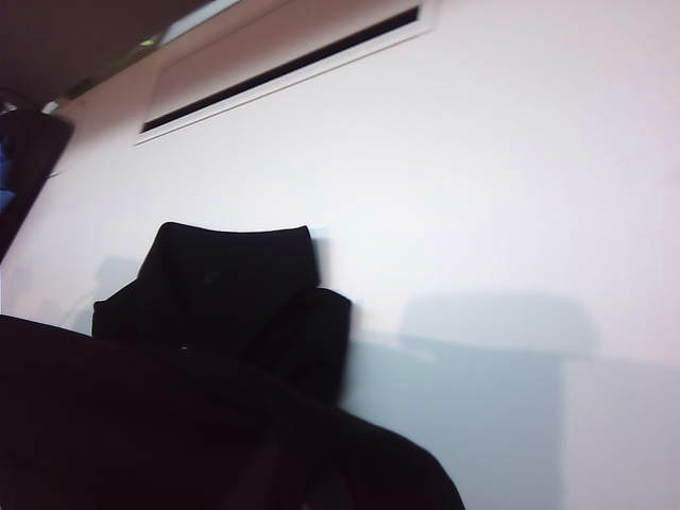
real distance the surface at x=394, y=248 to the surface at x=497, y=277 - 6.6 cm
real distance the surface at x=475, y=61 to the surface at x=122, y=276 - 37.0 cm
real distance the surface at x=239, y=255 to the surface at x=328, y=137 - 11.0 cm
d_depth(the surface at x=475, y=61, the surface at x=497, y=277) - 6.4 cm
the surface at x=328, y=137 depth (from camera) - 36.1 cm
